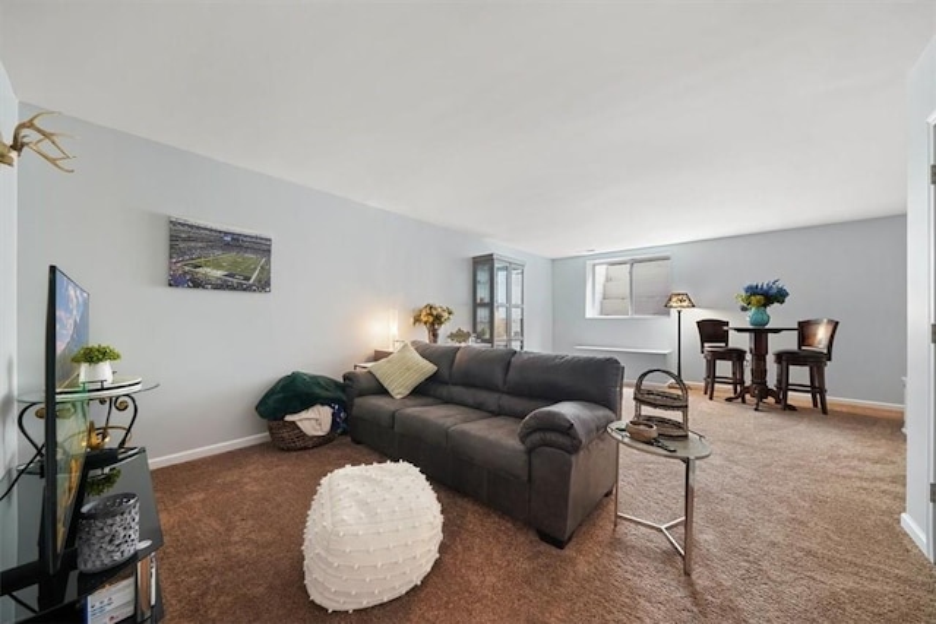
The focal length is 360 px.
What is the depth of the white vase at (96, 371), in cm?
190.2
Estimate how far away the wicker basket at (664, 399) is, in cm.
174.0
